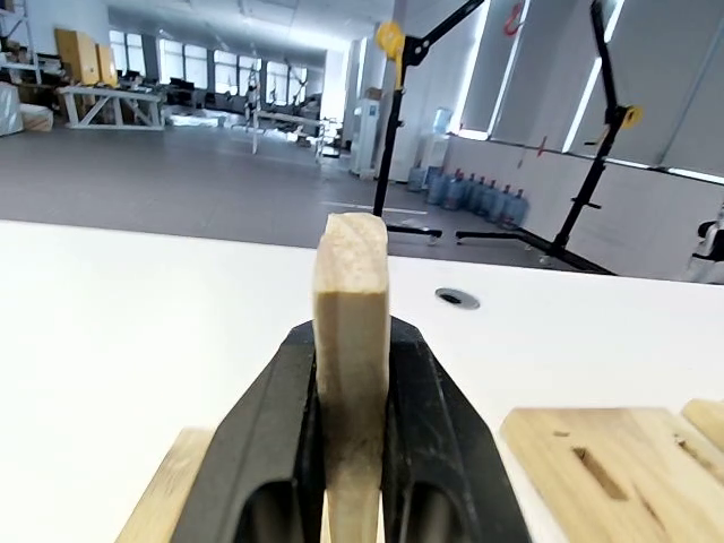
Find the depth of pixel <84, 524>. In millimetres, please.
160 millimeters.
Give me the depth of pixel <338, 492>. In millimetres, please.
75 millimeters.
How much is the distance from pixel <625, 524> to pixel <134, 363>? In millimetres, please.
324 millimeters.
